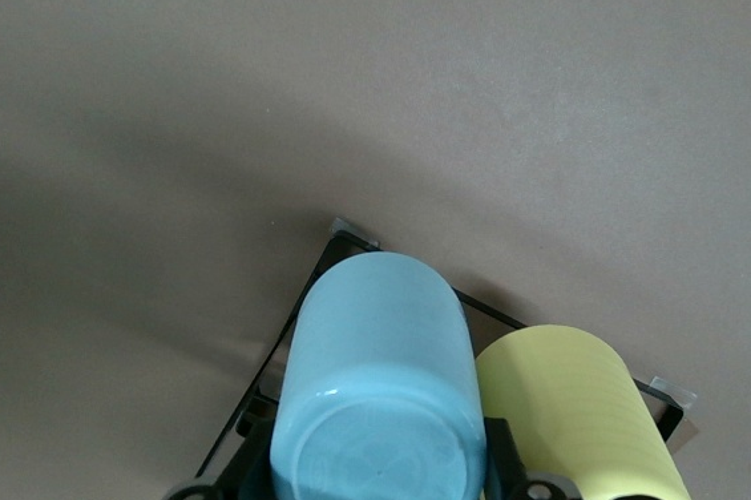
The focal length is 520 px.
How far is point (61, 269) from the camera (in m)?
0.28
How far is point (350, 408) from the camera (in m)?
0.12
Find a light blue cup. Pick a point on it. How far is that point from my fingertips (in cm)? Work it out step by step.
Where the fingertips would meet: pixel (382, 442), depth ~ 16.4 cm
Light blue cup: pixel (376, 455), depth ~ 12.6 cm
Ahead = object depth - fingertip depth = 12.6 - 16.4 = -3.8 cm
Right of the fingertips ~ 0.1 cm
Down from the fingertips ~ -1.1 cm
Total distance = sqrt(ahead**2 + right**2 + down**2) = sqrt((-3.8)**2 + 0.1**2 + (-1.1)**2) = 4.0 cm
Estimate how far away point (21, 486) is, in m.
0.31
